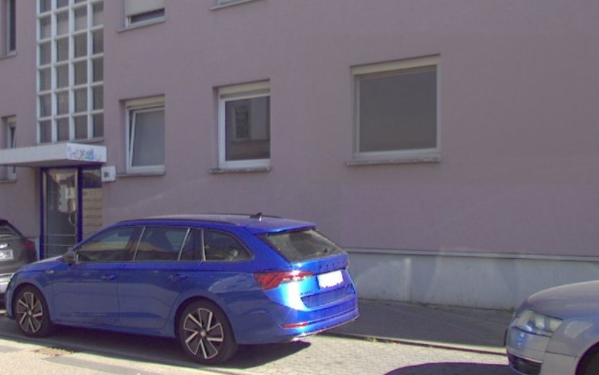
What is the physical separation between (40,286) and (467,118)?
9.85 meters

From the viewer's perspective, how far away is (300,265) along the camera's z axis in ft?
23.4

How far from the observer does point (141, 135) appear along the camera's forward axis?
14.0 meters

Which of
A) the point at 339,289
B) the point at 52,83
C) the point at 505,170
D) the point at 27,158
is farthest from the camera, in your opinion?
the point at 52,83

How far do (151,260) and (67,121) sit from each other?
8.67m

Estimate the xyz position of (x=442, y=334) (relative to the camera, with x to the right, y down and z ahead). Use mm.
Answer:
(1539, 1606, 8678)

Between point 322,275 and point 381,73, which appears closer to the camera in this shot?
point 322,275

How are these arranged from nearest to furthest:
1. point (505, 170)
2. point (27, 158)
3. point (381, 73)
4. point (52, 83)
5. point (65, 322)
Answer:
1. point (65, 322)
2. point (505, 170)
3. point (381, 73)
4. point (27, 158)
5. point (52, 83)

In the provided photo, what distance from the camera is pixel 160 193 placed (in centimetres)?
1321

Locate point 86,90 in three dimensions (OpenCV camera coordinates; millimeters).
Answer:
(-4305, -1944, 14432)

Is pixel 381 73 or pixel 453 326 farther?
pixel 381 73

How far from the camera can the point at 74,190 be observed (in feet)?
48.1

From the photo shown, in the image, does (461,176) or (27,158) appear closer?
(461,176)

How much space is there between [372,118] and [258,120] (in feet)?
8.00

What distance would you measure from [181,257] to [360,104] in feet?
17.3

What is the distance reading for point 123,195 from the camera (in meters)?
13.7

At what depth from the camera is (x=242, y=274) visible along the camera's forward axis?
281 inches

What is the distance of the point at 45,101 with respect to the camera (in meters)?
15.4

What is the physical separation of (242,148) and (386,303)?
4672 mm

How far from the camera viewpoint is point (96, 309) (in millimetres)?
8013

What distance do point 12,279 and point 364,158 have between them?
18.2 ft

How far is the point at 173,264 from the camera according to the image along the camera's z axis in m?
7.57

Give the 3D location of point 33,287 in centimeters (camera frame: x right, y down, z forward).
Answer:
(-326, 119, 859)
